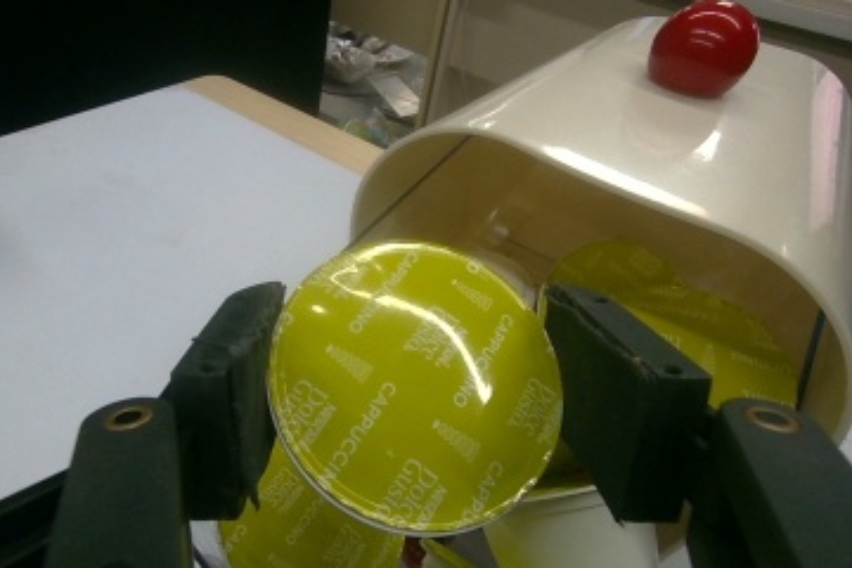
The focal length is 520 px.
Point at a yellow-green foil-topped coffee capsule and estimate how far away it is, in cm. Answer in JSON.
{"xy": [417, 389], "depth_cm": 8.6}
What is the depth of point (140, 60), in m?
1.013
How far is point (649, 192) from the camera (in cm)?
10.5
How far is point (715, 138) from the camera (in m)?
0.127
